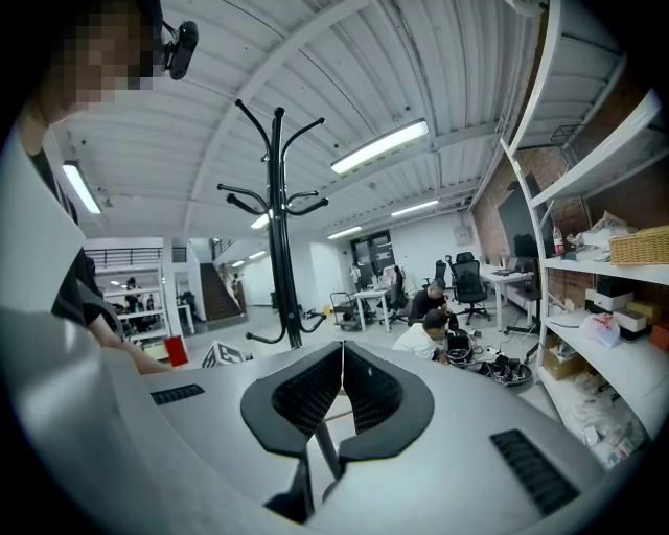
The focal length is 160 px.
Of the spot at pixel x=464, y=274 and the rack at x=280, y=230, the shallower in depth is the rack at x=280, y=230.
Of the spot at pixel x=469, y=179 and the spot at pixel x=338, y=126, the shallower in depth is the spot at pixel x=338, y=126.
Of the spot at pixel x=439, y=185 and the spot at pixel x=397, y=219, the shallower in depth is the spot at pixel x=439, y=185.
Of the spot at pixel x=308, y=317 and the spot at pixel x=421, y=195, the shallower in depth is the spot at pixel x=421, y=195.
In the real scene, the spot at pixel x=439, y=185 and the rack at x=280, y=230 are separated by 428 cm, point to point.
As the crow flies, the spot at pixel x=338, y=126 to the spot at pixel x=469, y=179 is 349 cm.
The direct distance between the spot at pixel x=308, y=317 and the spot at pixel x=421, y=195 works out to 474 cm.
